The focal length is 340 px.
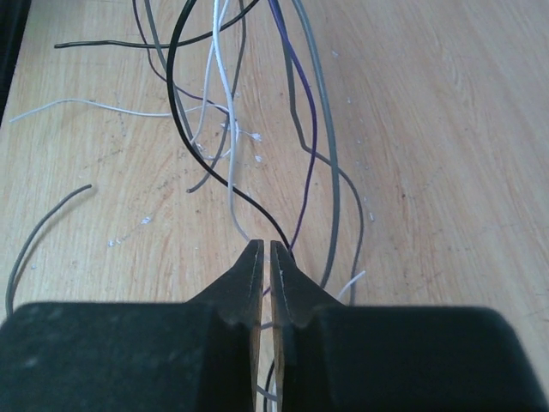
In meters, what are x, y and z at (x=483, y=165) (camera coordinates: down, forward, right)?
(-0.044, 0.342, 0.212)

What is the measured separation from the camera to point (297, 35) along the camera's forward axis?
0.383 meters

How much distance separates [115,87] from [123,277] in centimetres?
17.9

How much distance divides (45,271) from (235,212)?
0.454 feet

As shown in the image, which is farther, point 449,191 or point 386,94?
point 386,94

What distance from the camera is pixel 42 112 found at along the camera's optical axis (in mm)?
283

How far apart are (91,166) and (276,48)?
0.228m

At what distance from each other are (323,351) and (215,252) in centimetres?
23.1

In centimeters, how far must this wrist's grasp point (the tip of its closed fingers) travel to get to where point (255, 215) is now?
12.6

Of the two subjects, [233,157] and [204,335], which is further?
[233,157]

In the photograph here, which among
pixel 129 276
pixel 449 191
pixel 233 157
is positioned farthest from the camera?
pixel 449 191

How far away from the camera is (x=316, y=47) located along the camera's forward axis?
37.9 centimetres

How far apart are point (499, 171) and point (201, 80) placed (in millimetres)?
316

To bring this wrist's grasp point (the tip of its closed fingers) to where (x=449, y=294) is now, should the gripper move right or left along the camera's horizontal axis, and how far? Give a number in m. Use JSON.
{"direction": "right", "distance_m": 0.146}

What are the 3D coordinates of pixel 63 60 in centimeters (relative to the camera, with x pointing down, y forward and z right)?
(-13.7, 31.0, -19.9)

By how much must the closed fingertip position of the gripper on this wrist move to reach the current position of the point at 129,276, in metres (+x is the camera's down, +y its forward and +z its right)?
(0.031, 0.087, -0.098)

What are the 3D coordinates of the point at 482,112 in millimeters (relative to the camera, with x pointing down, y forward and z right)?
(-108, 378, 234)

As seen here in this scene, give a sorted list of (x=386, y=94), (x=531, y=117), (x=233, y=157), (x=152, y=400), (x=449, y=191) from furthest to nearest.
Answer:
(x=531, y=117) > (x=386, y=94) > (x=449, y=191) > (x=233, y=157) > (x=152, y=400)

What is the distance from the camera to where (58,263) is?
23.2 cm

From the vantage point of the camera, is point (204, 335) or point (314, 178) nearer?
point (204, 335)

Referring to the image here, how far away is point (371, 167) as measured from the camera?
31.6 cm

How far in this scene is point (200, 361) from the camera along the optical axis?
0.124ft

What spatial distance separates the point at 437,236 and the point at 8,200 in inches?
13.58

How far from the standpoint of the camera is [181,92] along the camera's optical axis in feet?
1.042

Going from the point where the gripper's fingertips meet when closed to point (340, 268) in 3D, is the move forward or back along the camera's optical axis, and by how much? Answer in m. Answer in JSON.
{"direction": "forward", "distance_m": 0.118}

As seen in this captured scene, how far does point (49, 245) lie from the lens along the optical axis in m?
0.236

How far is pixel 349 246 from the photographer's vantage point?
0.906 ft
